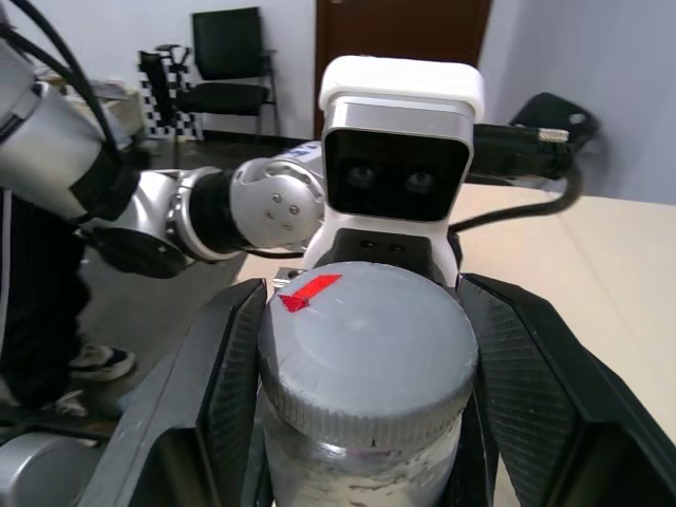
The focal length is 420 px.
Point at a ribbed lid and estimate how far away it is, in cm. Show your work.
Pixel: (367, 345)
Edges: (261, 354), (476, 354)
Span in the image = 476 - 261 = 215 px
True span: about 4.0 cm
Distance from the camera = focal length * true span / span in the image = 420 * 4.0 / 215 = 7.8 cm
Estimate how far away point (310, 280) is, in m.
0.091
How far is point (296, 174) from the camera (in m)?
0.233
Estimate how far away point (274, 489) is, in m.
0.091
